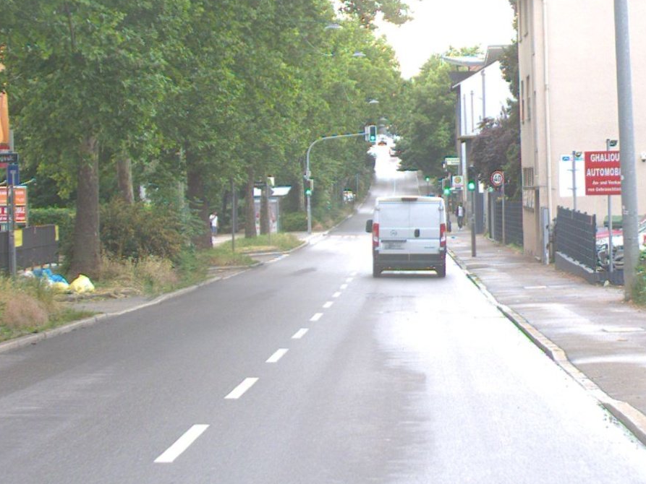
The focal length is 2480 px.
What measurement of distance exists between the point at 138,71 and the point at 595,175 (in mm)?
25208

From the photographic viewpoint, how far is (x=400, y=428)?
18635 millimetres

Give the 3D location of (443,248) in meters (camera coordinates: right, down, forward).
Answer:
(3.27, 0.19, 67.30)

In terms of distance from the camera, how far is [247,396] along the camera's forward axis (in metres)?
22.0

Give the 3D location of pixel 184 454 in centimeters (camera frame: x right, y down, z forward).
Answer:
(-91, 139, 1643)

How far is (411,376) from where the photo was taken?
25.0m

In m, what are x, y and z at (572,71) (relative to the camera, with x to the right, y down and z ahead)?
(7.82, -5.30, 77.45)

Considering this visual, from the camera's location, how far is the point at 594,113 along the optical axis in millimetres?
77487

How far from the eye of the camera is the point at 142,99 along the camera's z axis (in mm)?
47987

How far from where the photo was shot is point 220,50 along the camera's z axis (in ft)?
186

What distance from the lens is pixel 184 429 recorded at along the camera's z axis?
727 inches

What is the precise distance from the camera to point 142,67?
47.7 meters

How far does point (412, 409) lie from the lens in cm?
2029
